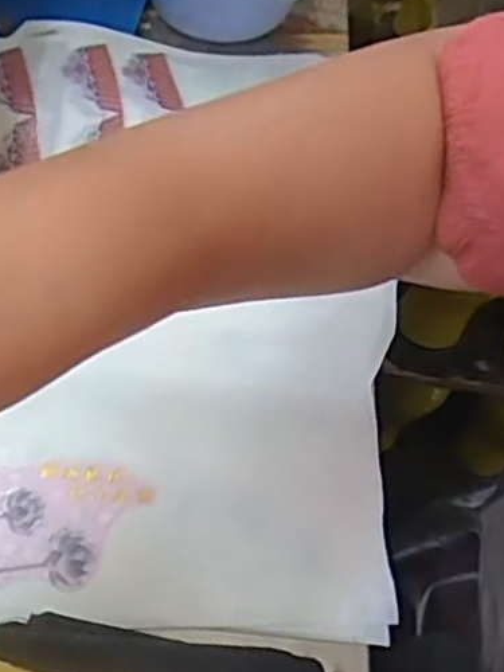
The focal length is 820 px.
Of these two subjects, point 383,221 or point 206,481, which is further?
point 206,481

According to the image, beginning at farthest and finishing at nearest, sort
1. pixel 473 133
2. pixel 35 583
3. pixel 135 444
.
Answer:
pixel 135 444 → pixel 35 583 → pixel 473 133

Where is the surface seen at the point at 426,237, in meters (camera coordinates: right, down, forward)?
(0.064, -0.036, 0.313)

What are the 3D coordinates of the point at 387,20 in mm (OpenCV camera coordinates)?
(197, -466, 1247)

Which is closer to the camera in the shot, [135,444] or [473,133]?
[473,133]

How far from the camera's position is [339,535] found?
0.404 metres

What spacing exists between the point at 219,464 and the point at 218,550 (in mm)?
43

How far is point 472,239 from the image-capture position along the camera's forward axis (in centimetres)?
30.7

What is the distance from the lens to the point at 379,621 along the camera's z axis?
0.387 metres

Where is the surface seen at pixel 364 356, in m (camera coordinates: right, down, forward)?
(0.059, 0.012, 0.447)

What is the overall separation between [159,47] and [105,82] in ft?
0.189

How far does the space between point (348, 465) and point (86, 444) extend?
0.435ft

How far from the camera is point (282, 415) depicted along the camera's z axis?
432mm

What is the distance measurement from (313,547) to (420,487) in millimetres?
715

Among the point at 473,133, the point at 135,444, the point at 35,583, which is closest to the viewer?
the point at 473,133

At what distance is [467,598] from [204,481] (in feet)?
0.447

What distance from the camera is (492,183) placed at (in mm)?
282

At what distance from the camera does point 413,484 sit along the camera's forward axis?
1.087 metres

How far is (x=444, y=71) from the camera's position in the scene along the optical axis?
0.964 ft

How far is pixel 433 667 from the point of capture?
0.369 metres

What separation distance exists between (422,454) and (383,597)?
0.680m

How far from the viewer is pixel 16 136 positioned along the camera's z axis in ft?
1.717
